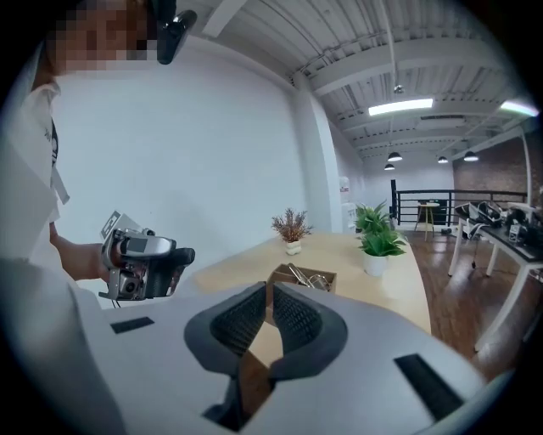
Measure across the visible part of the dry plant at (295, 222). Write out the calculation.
Actual span ≈ 18.6 cm
Endpoints: (277, 232), (306, 217)
Span in pixels = √((306 - 277)² + (232 - 217)²) = 33 px
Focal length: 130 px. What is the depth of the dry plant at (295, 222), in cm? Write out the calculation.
Distance from the camera = focal length · actual span / span in pixels = 130 · 18.6 / 33 = 73.3 cm
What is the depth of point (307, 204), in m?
1.550
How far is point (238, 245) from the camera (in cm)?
91.8
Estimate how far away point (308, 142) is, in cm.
143.7
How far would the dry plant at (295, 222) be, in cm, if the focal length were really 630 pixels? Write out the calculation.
Distance from the camera = focal length · actual span / span in pixels = 630 · 18.6 / 33 = 355.1 cm
